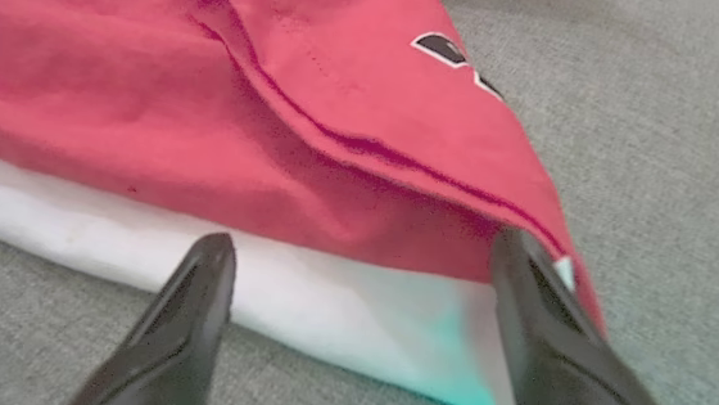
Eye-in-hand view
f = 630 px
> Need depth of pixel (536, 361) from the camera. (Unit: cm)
8 cm
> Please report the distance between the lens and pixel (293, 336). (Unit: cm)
12 cm
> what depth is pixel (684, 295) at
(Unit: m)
0.14 m
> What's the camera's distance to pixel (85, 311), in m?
0.12 m
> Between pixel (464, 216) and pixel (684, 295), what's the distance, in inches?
2 in
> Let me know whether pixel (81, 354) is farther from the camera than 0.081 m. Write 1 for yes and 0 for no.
1
